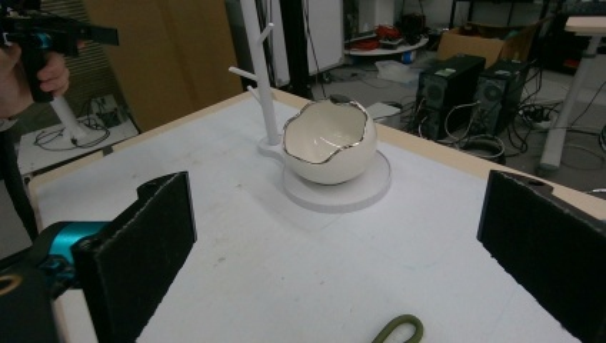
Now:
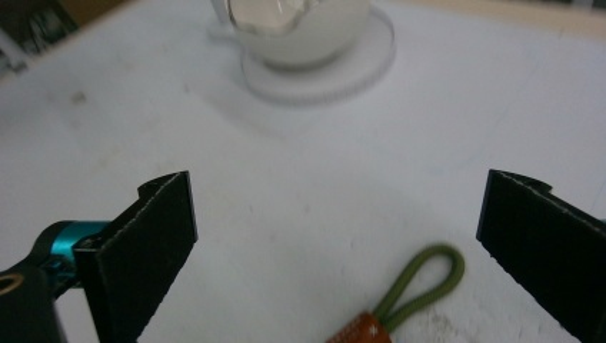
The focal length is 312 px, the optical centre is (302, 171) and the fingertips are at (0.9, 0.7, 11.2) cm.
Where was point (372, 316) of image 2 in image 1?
out of view
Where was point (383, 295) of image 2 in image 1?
out of view
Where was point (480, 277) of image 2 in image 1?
[433, 341]
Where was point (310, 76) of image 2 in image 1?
[331, 190]
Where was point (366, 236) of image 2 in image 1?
[361, 306]
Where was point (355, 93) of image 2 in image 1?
[360, 207]
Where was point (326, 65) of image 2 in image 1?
[343, 184]
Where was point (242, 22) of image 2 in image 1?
[292, 152]
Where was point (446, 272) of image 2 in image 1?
[411, 334]
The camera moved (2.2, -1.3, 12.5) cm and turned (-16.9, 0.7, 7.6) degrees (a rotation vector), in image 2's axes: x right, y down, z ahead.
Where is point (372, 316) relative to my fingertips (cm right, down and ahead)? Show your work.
Match in image 1: out of view, so can't triangulate
Estimated depth ≈ 16.7 cm
Right of the camera = (x − centre x) × depth ÷ focal length = (372 − 302) × 16.7 ÷ 312 = 3.7 cm
Down from the camera = (y − centre y) × depth ÷ focal length = (316 − 171) × 16.7 ÷ 312 = 7.8 cm
Offset = (right, down, depth) − fingertips = (3.7, 7.8, 16.7) − (0.9, 0.7, 11.2) = (2.8, 7.1, 5.5) cm
Between the fingers? no
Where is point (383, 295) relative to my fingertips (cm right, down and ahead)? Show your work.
Match in image 1: out of view, so can't triangulate
Estimated depth ≈ 18.3 cm
Right of the camera = (x − centre x) × depth ÷ focal length = (383 − 302) × 18.3 ÷ 312 = 4.8 cm
Down from the camera = (y − centre y) × depth ÷ focal length = (295 − 171) × 18.3 ÷ 312 = 7.3 cm
Offset = (right, down, depth) − fingertips = (4.8, 7.3, 18.3) − (0.9, 0.7, 11.2) = (3.9, 6.6, 7.1) cm
Between the fingers? no
